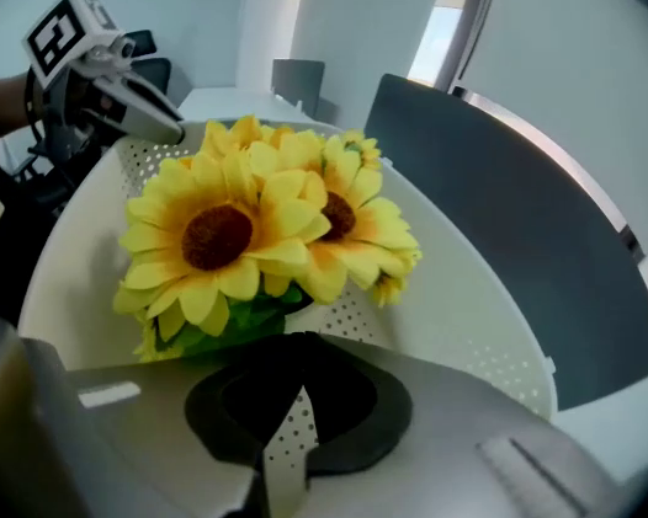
- Roughly how far is the surface at <348, 99> from the blooms located at <242, 234> in the actual scene?
[A] 94.8 centimetres [B] 57.2 centimetres [C] 157.0 centimetres
- A
- Could you estimate how far the blooms located at <242, 234> is from the camera?
[A] 8.7 centimetres [B] 5.8 centimetres
- A
- Report the depth value at the surface at <312, 70>.
[A] 55.8 centimetres [B] 121.1 centimetres
- A
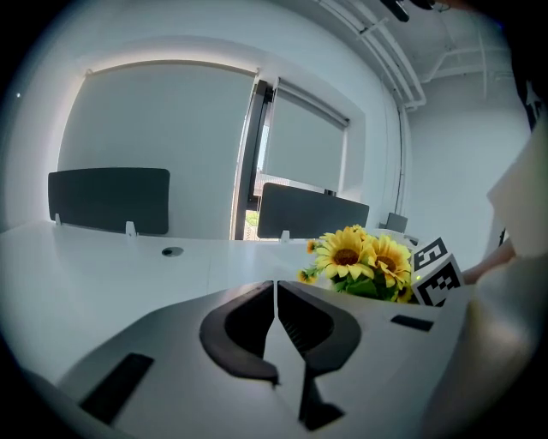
- Roughly how far is the surface at <299, 227> from the surface at <338, 172> in the actual scene?
[A] 71.5 centimetres [B] 143.1 centimetres [C] 286.7 centimetres
- A
- Could you estimate how far the surface at <199, 205> is from the camera?
[A] 27.2 centimetres [B] 57.9 centimetres
- B
- Report the depth value at the surface at <177, 159>.
[A] 49.5 centimetres [B] 84.5 centimetres
- A
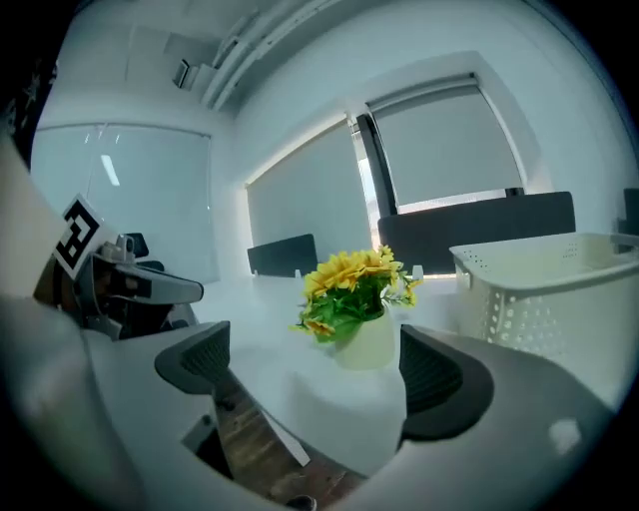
- Roughly how far is the flowers located at <352, 283> from the surface at <319, 169> in the actual scene?
[A] 166.4 centimetres [B] 95.0 centimetres
- B
- Could you estimate how far the flowers located at <352, 283> is from the camera?
[A] 27.0 centimetres [B] 18.0 centimetres
- B
- Report the depth value at the surface at <284, 359>.
[A] 33.1 centimetres [B] 15.4 centimetres [C] 48.6 centimetres [D] 22.5 centimetres
- D
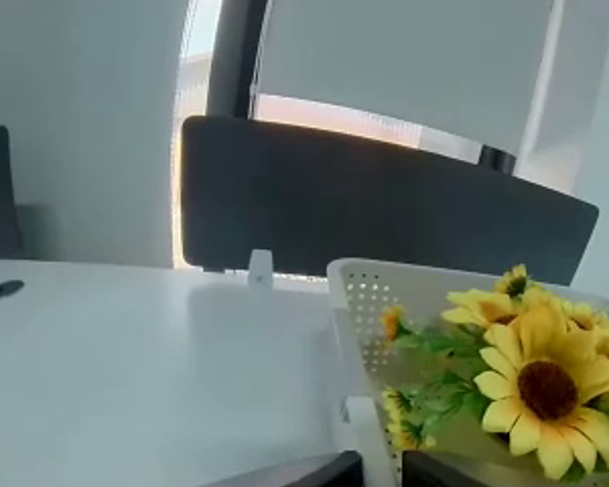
- Roughly how far is the sunflowers located at <555, 386> from the surface at <122, 112> in the actual scene?
[A] 20.3 centimetres [B] 158.8 centimetres [C] 40.3 centimetres [D] 80.0 centimetres
- D
- Could you estimate how far the surface at <482, 297> is from the camera?
[A] 62.4 centimetres [B] 17.8 centimetres [C] 9.5 centimetres [D] 33.3 centimetres
- B
- Report the depth value at the sunflowers located at <555, 386>.
[A] 11.6 centimetres [B] 27.7 centimetres [C] 7.5 centimetres [D] 17.9 centimetres
- A
